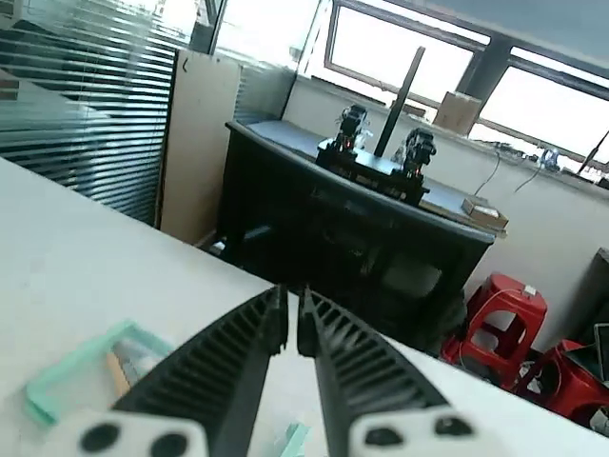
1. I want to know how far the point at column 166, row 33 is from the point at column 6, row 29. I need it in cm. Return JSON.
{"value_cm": 45.7}
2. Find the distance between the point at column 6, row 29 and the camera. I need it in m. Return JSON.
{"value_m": 0.766}
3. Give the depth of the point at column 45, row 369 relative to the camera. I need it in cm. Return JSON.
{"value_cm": 37.3}
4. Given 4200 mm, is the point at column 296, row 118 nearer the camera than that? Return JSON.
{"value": true}
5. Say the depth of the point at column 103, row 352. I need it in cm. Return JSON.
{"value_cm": 41.4}
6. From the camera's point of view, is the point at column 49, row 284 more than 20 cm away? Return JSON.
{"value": true}
